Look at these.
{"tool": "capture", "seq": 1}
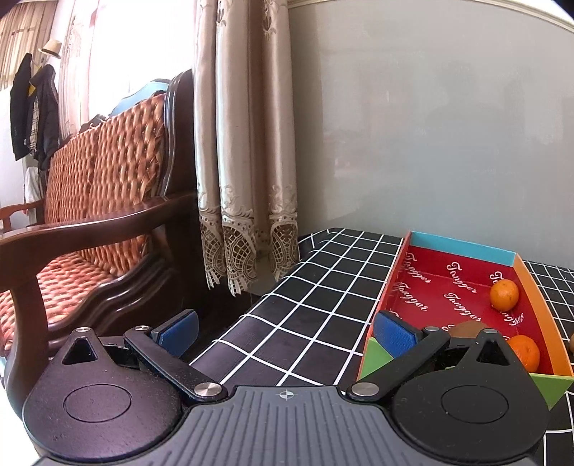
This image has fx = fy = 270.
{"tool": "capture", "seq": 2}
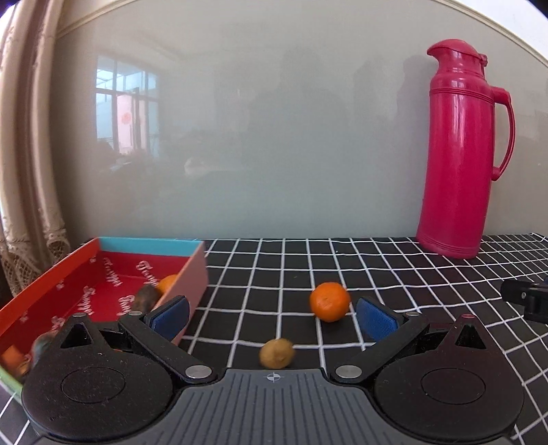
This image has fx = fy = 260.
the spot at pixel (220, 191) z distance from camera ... 463mm
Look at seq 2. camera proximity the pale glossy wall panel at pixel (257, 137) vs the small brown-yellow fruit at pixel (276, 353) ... The small brown-yellow fruit
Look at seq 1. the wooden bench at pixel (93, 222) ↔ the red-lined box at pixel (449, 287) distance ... 561mm
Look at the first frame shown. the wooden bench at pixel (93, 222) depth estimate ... 375mm
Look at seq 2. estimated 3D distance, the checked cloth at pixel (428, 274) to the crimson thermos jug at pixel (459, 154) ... 200mm
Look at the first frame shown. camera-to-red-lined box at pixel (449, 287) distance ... 307mm
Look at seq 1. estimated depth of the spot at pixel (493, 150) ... 374mm
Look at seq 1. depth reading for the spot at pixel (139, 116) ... 594mm
